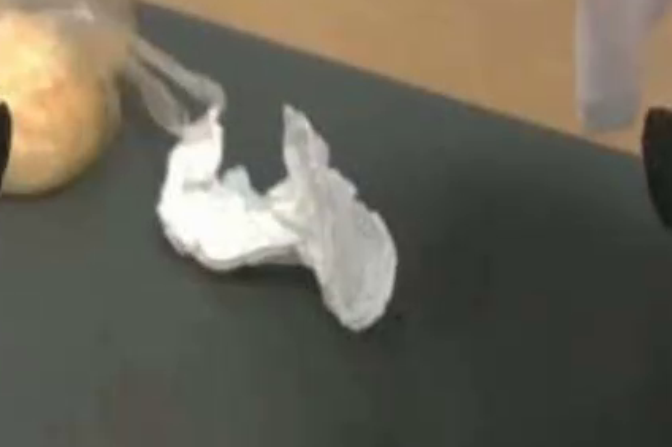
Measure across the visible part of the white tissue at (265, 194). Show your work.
True size ≈ 10.9 cm
Edge pixels: (170, 153), (393, 249)
Apparent size = √((393 − 170)² + (249 − 153)²) = 243 px
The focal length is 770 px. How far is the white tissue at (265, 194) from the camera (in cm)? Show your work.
Depth = focal length × true size ÷ apparent size = 770 × 10.9 ÷ 243 = 34.5 cm
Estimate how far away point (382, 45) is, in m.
0.526
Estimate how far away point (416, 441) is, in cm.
29.0
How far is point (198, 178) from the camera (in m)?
0.349
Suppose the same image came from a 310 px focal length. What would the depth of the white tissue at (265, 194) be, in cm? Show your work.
Depth = focal length × true size ÷ apparent size = 310 × 10.9 ÷ 243 = 13.9 cm
